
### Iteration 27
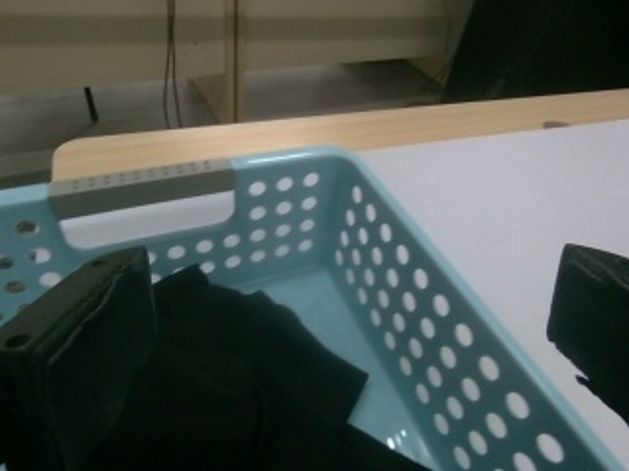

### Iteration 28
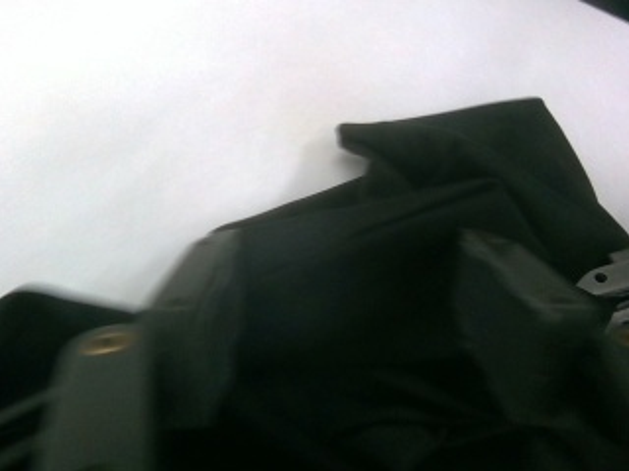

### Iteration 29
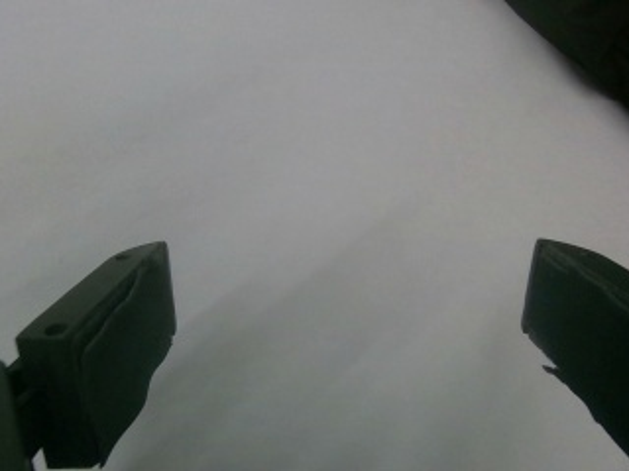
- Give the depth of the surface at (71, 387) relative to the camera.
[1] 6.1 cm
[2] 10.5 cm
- 1
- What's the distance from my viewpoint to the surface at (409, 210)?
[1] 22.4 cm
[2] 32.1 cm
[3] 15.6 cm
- 3
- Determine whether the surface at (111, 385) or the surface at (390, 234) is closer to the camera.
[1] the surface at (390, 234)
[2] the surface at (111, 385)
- 2
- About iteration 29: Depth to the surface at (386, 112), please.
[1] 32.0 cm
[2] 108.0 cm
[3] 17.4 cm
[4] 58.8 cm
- 3
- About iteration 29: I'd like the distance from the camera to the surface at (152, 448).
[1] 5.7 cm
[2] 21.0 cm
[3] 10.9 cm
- 3
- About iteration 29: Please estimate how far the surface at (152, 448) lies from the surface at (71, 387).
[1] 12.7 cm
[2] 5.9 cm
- 2
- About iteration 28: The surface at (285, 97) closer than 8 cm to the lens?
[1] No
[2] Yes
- 1
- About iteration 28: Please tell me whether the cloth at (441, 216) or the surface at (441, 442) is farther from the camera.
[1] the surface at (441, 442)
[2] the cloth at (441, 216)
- 2
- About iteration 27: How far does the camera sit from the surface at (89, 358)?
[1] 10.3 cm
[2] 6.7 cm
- 2
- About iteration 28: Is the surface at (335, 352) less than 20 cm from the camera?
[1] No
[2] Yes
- 2
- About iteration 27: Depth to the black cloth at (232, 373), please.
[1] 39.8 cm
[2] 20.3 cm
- 2
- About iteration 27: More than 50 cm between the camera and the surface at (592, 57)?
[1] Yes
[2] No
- 1
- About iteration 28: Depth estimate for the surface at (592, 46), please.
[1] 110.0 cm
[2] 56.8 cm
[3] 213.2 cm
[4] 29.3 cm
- 4
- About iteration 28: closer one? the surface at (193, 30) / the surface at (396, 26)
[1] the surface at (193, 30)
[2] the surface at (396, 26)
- 1
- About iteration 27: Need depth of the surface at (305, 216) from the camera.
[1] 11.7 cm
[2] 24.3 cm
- 2
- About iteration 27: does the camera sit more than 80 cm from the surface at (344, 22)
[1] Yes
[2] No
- 1
